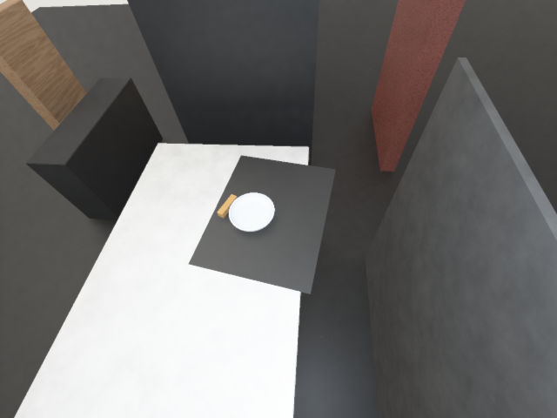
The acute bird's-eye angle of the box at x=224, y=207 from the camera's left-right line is 61 degrees.
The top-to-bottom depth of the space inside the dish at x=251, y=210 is 2.0 cm.
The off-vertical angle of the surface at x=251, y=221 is 90 degrees.
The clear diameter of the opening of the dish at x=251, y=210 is 12.4 cm.
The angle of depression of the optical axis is 55 degrees.
